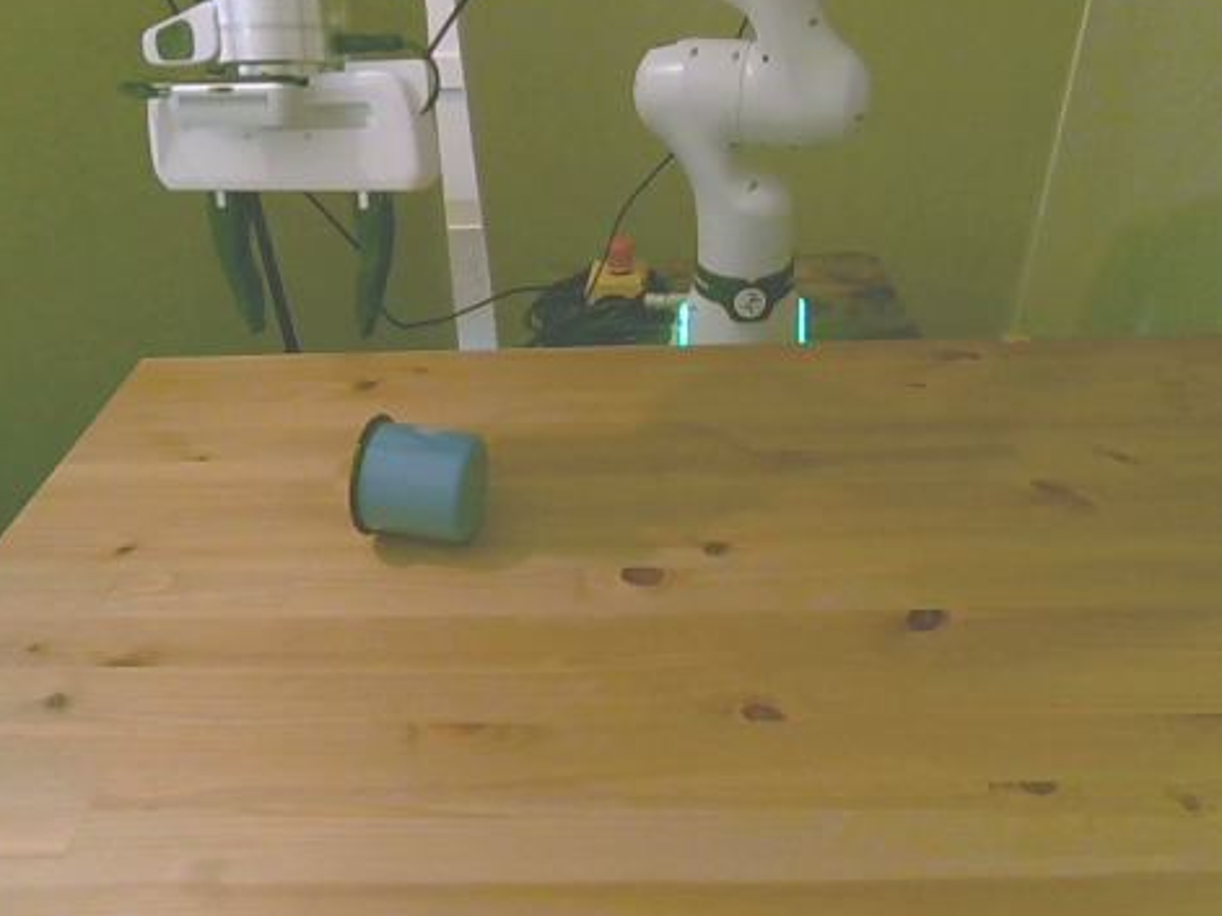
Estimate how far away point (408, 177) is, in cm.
64.6
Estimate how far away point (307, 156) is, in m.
0.660
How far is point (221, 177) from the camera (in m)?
0.683
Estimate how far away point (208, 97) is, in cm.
66.7
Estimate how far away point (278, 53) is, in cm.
62.4
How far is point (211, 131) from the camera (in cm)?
67.4
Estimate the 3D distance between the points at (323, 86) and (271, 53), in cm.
3.6
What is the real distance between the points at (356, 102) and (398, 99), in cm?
3.0
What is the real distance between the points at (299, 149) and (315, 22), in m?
0.079
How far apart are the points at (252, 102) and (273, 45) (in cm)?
5.3
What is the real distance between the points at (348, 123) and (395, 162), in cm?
3.9
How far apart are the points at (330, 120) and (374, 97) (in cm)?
3.7
